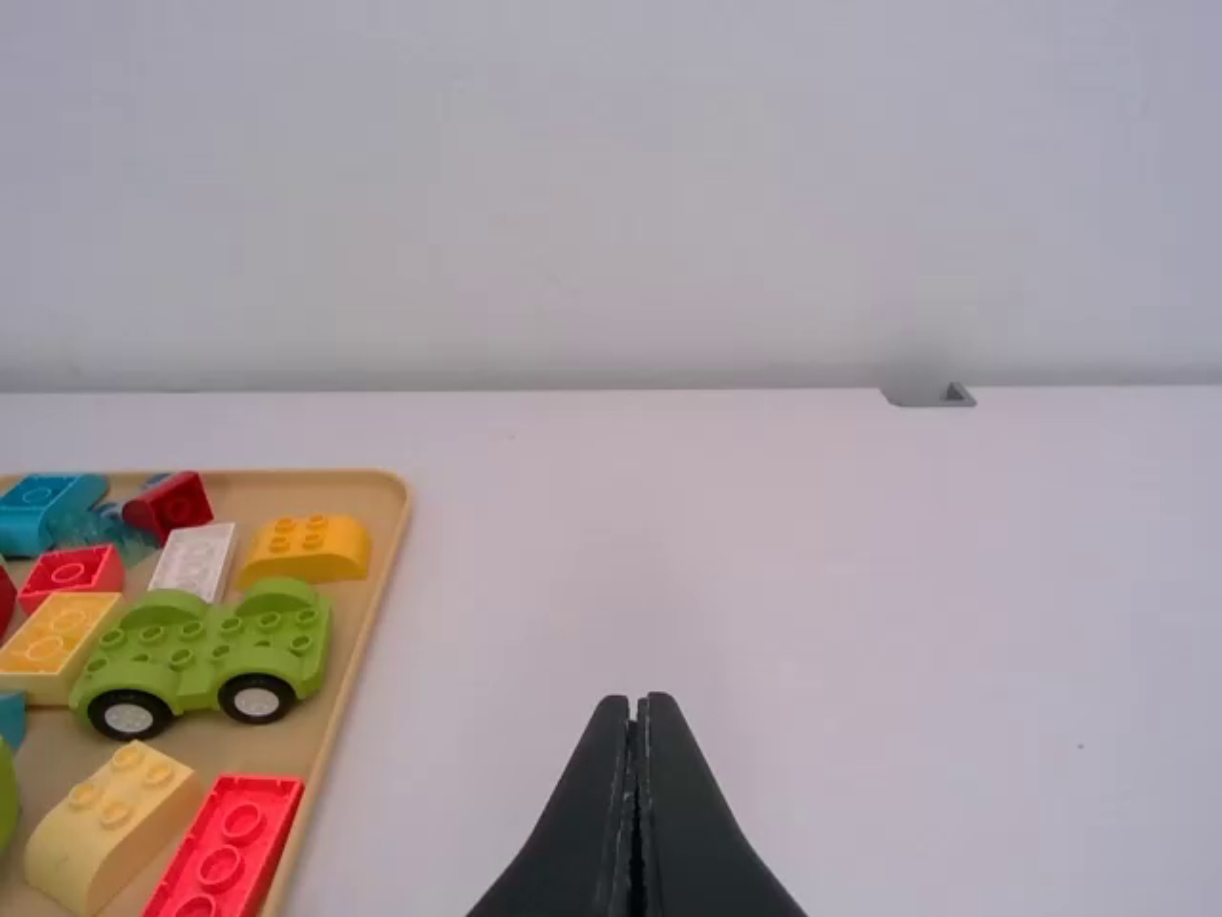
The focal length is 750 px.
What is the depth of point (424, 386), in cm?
58.5
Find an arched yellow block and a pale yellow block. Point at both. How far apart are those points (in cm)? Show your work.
Arched yellow block: pixel (310, 551), depth ≈ 37.4 cm
Pale yellow block: pixel (113, 831), depth ≈ 25.0 cm
Gap in the image plane ≈ 8.2 cm
Depth gap = 37.4 − 25.0 = 12.4 cm
Straight-line distance = √(gap in the image plane² + depth gap²) = √(8.2² + 12.4²) = 14.9 cm
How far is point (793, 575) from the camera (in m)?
0.393
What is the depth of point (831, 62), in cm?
48.1
